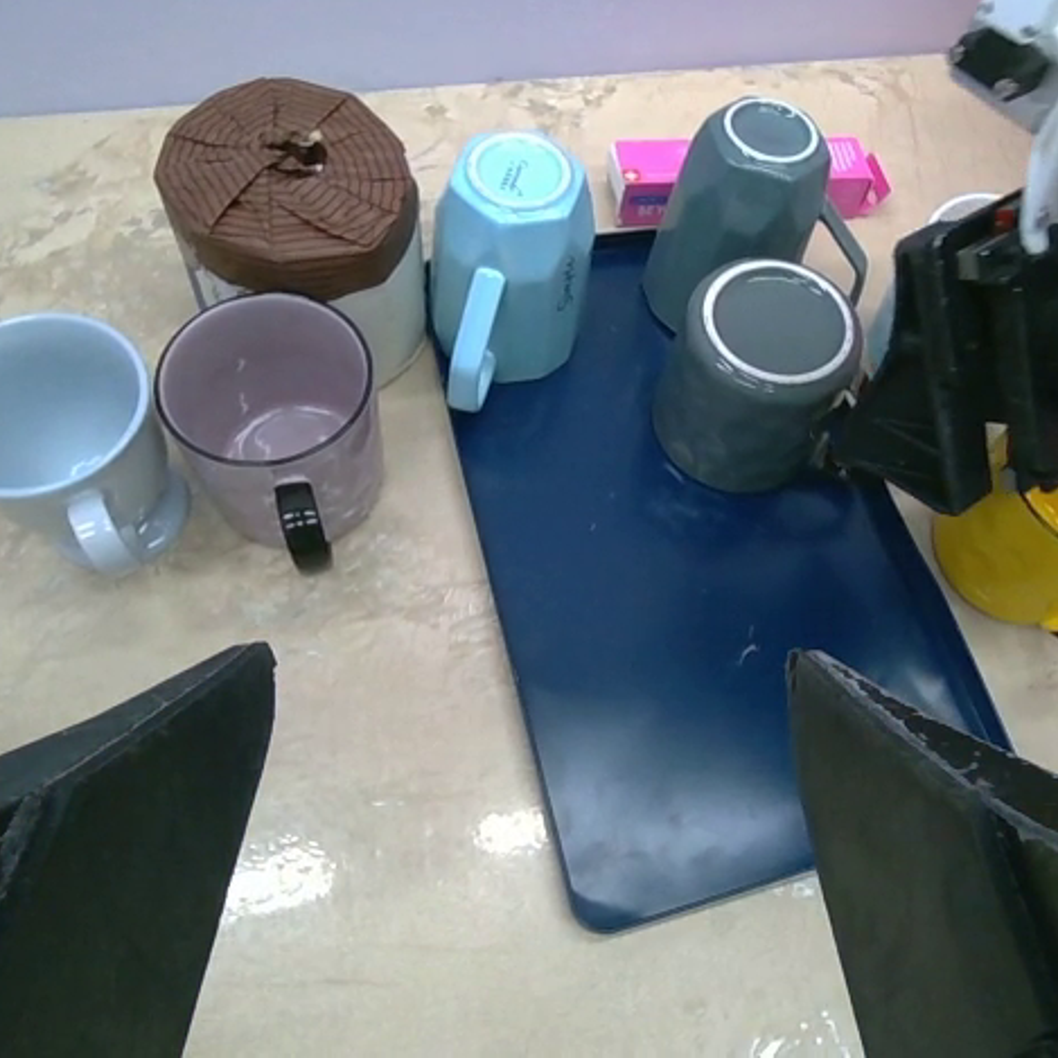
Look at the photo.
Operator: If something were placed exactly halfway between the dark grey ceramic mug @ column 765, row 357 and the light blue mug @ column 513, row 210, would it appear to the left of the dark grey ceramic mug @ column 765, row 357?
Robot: yes
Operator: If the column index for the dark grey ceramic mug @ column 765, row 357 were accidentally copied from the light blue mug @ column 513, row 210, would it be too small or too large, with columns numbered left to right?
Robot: too small
